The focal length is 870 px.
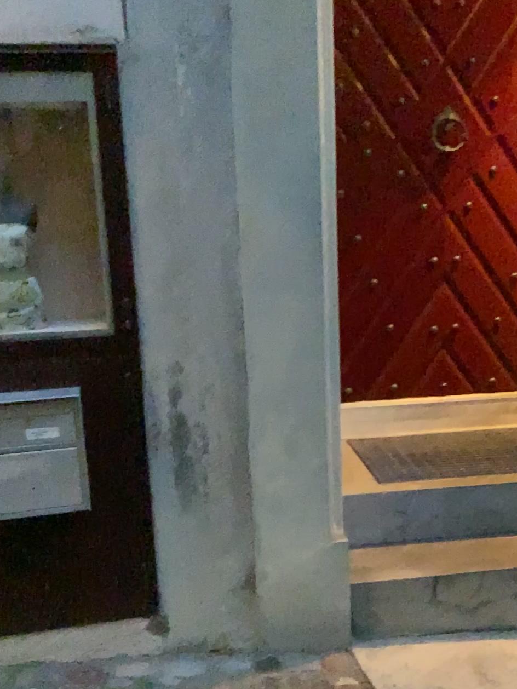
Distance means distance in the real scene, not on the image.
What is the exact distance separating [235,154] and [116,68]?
0.35 meters

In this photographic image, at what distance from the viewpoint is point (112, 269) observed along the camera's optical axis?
88.0 inches

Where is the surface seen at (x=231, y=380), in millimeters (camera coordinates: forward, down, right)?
(2323, 97, -71)

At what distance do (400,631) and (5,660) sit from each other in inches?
44.1

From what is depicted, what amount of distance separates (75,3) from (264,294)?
0.82 metres

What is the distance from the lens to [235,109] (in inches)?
87.0

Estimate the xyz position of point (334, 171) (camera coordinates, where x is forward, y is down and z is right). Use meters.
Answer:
(3.16, -0.62, 0.27)

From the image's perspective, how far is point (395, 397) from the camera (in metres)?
3.39

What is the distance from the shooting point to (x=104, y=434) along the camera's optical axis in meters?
2.29

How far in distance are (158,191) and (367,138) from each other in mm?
1232

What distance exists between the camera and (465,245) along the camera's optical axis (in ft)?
10.9

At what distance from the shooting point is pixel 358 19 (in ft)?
10.3

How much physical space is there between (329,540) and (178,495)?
455 mm

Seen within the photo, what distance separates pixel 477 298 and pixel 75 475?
1.80 m

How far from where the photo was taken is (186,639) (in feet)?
7.98

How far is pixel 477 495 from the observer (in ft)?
9.13

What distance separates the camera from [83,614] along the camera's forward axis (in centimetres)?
236

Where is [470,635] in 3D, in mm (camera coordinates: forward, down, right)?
(2541, 869, 632)
